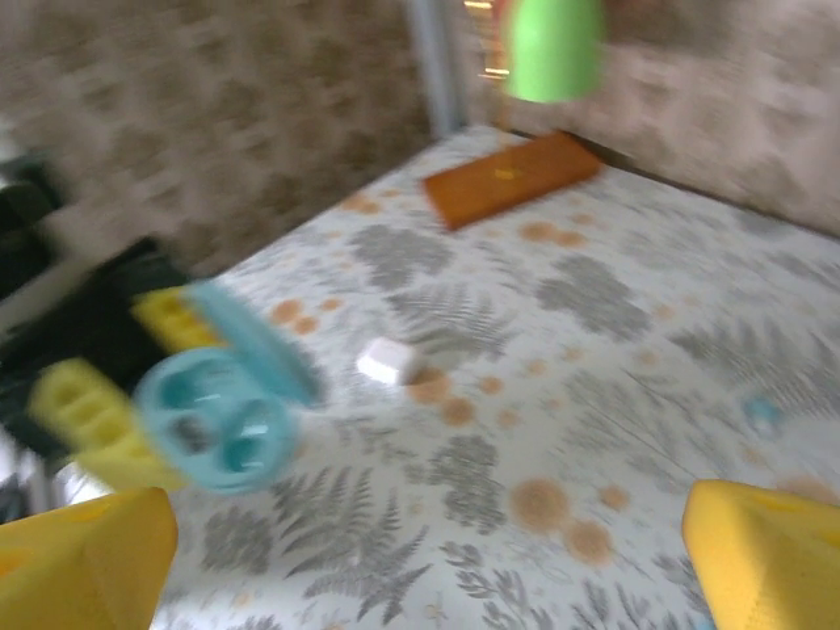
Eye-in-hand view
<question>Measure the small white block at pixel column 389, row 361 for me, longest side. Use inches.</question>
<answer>I'd guess 2.3 inches.</answer>
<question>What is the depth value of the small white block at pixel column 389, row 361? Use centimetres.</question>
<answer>About 47.7 centimetres.</answer>
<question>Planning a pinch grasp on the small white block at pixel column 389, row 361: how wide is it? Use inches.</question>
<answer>My estimate is 1.5 inches.</answer>
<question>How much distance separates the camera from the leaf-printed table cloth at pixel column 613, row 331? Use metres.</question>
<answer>Depth: 0.471 metres.</answer>
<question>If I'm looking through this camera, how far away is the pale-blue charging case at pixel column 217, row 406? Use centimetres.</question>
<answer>Somewhere near 17.3 centimetres.</answer>
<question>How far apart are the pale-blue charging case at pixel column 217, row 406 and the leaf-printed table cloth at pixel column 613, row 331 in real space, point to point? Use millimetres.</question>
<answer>~385 millimetres</answer>
